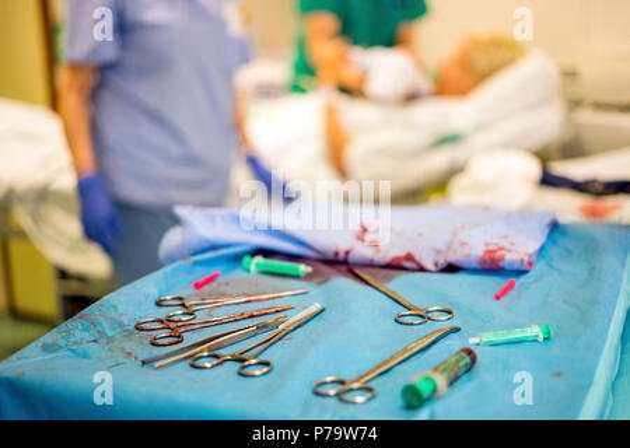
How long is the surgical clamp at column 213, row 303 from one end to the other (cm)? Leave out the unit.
16
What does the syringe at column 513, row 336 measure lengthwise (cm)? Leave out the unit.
8
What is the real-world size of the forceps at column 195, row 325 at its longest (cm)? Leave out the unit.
15
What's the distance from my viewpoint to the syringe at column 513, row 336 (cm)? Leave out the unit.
100
